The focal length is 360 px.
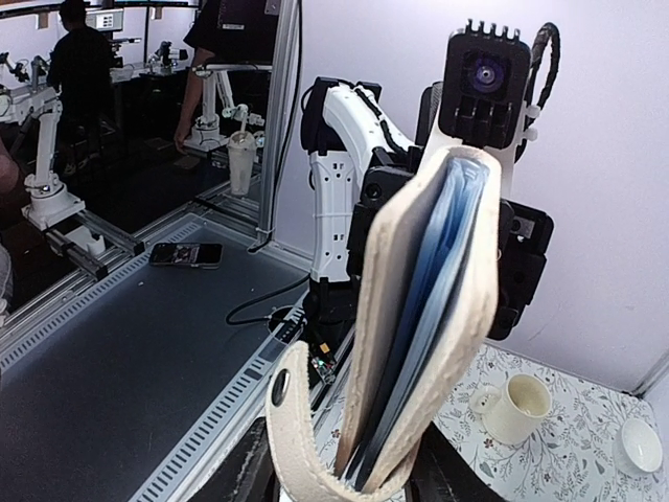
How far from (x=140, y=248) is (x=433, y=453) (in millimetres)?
813

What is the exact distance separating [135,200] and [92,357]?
2233mm

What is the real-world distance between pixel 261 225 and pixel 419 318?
2.612 feet

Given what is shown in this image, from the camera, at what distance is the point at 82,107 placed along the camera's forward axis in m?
2.23

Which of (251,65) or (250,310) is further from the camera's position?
(251,65)

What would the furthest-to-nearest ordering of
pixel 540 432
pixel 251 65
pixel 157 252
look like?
pixel 251 65 → pixel 157 252 → pixel 540 432

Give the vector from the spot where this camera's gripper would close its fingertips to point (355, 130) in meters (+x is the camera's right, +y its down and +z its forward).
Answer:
(0.021, -0.187, 0.295)

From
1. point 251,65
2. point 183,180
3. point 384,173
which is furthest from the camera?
point 183,180

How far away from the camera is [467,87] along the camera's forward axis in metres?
0.13

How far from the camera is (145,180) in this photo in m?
2.64

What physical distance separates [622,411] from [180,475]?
0.85m

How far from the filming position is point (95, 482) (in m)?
0.33

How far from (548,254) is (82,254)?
98.1 cm

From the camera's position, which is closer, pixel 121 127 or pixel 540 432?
pixel 540 432

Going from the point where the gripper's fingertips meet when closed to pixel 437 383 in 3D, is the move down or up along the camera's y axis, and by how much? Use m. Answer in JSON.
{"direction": "up", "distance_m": 0.034}

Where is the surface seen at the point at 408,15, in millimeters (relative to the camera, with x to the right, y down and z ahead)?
(124, -403, 515)

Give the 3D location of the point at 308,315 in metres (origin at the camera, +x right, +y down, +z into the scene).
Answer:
(-0.044, 0.107, 0.573)

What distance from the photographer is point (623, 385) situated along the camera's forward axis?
0.64m

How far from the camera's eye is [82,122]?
7.601ft

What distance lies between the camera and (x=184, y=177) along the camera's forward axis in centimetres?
279.8

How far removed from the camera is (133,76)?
2772 mm

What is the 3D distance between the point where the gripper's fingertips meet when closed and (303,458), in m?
0.04

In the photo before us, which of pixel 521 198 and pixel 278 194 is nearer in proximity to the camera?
pixel 521 198

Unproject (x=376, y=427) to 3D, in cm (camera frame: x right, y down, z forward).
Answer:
(0.8, 3.3, 6.1)

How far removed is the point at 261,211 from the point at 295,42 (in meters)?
0.38

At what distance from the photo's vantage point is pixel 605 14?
372 mm

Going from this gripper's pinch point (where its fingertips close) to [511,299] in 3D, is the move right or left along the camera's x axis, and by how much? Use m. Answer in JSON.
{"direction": "right", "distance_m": 0.087}
